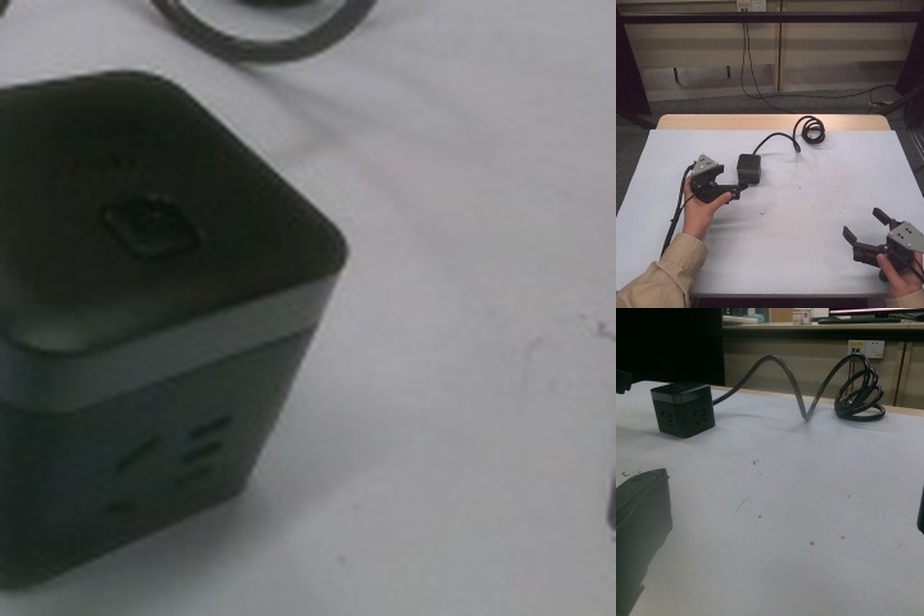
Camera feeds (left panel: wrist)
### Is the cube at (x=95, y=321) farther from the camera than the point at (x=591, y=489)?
no

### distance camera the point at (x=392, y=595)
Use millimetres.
It's 175 mm away.

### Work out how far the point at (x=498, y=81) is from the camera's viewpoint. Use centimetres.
The camera is 35.2 cm from the point at (x=498, y=81).

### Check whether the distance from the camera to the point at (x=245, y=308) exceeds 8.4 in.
no

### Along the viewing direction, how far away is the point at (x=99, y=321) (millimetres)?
The camera is 121 mm from the point at (x=99, y=321).

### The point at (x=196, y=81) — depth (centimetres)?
Roughly 29.2 cm from the viewpoint.

